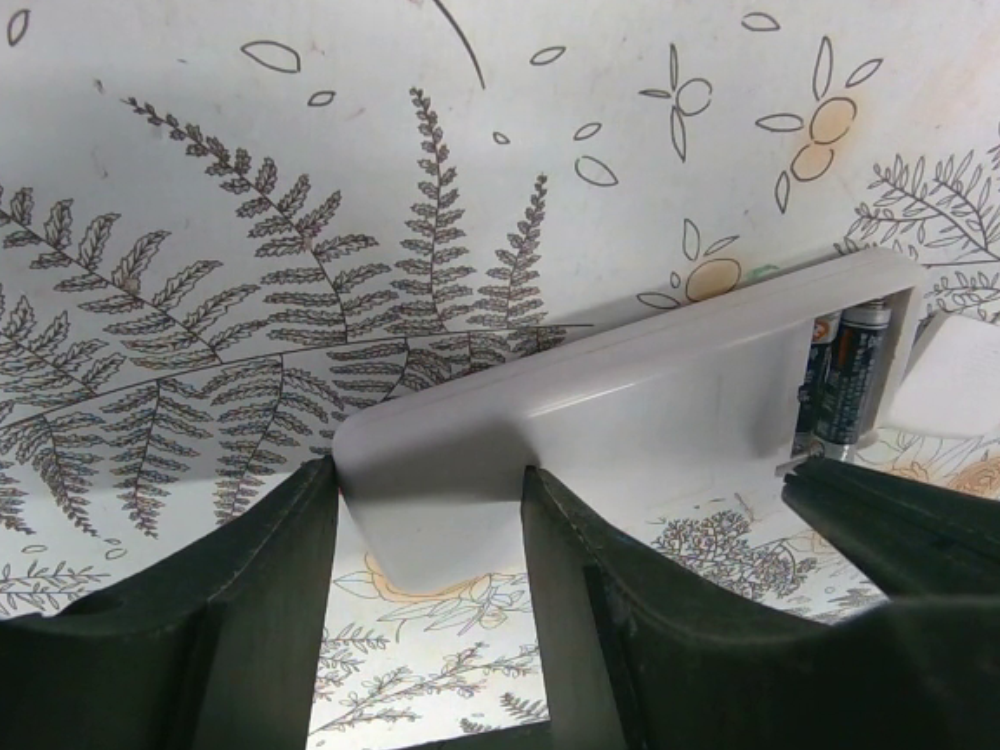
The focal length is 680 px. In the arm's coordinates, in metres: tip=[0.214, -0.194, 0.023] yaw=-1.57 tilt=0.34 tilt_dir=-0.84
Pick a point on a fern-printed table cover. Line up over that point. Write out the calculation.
Fern-printed table cover: at (216, 214)
Spot straight below the gripper: (429, 480)
Error right in the picture: about -0.034 m
Error up in the picture: about 0.061 m
Picture right, in the arm's axes = (cos(yaw), sin(yaw)) = (cos(-1.57), sin(-1.57)) = (0.001, -1.000)
Picture up, in the arm's axes = (-sin(yaw), cos(yaw)) = (1.000, 0.001)
Move = error right * picture right + error up * picture up = -0.034 * (0.001, -1.000) + 0.061 * (1.000, 0.001) = (0.061, 0.034) m
Target = tip + move = (0.214, -0.194) + (0.061, 0.034) = (0.275, -0.160) m
Length of the move = sqrt(0.061^2 + 0.034^2) = 0.070 m
Lined up before the move (within 0.02 m)? 0.070 >= 0.02, so no
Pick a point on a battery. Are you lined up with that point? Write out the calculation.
Battery: at (863, 323)
Spot straight below the gripper: (429, 480)
Error right in the picture: about 0.095 m
Error up in the picture: about 0.030 m
Picture right, in the arm's axes = (cos(yaw), sin(yaw)) = (cos(-1.57), sin(-1.57)) = (0.001, -1.000)
Picture up, in the arm's axes = (-sin(yaw), cos(yaw)) = (1.000, 0.001)
Move = error right * picture right + error up * picture up = 0.095 * (0.001, -1.000) + 0.030 * (1.000, 0.001) = (0.030, -0.095) m
Target = tip + move = (0.214, -0.194) + (0.030, -0.095) = (0.244, -0.289) m
Length of the move = sqrt(0.030^2 + (-0.095)^2) = 0.100 m
Lined up (within 0.02 m)? 0.100 >= 0.02, so no
